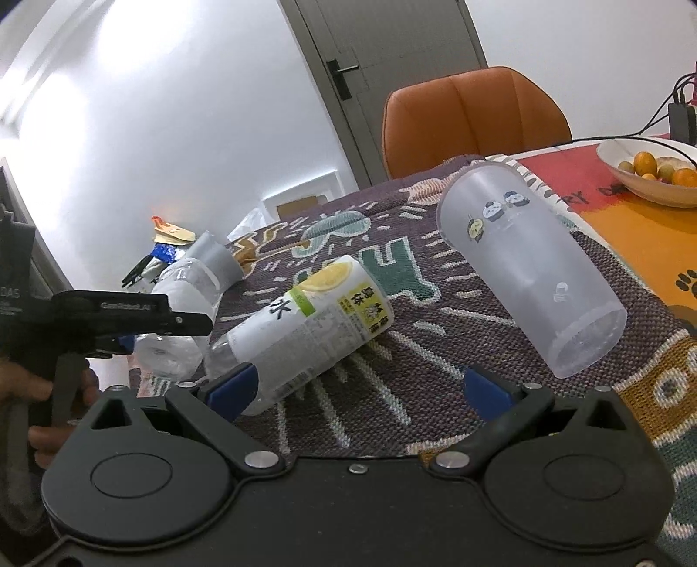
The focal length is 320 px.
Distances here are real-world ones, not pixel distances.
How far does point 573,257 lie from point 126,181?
7.544 ft

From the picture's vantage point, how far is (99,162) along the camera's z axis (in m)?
1.52

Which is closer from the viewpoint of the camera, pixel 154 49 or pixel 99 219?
pixel 154 49

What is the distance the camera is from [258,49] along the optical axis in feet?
4.24

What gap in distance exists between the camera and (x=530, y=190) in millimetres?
205

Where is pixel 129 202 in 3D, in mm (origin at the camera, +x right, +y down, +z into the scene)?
(-1513, -581, 1716)

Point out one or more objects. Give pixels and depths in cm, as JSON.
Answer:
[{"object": "lemon-label bottle", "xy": [305, 327], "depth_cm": 20.4}, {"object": "orange chair", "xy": [475, 118], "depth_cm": 69.0}, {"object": "patterned woven cloth", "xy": [392, 371], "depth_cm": 21.5}]

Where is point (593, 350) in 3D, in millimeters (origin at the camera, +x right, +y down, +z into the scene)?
(131, 34, 143)

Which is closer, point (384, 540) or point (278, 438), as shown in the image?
point (384, 540)

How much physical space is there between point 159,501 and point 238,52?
188.7 cm

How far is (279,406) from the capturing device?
0.746ft

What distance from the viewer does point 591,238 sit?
8.21 inches

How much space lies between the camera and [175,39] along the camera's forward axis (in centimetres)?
118.9

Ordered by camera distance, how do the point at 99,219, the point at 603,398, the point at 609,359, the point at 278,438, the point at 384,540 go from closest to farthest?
the point at 384,540 < the point at 603,398 < the point at 609,359 < the point at 278,438 < the point at 99,219

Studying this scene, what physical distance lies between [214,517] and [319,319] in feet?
0.55

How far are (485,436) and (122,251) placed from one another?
2.56 m

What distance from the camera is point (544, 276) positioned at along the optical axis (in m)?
0.16

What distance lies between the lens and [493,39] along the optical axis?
109.9 cm
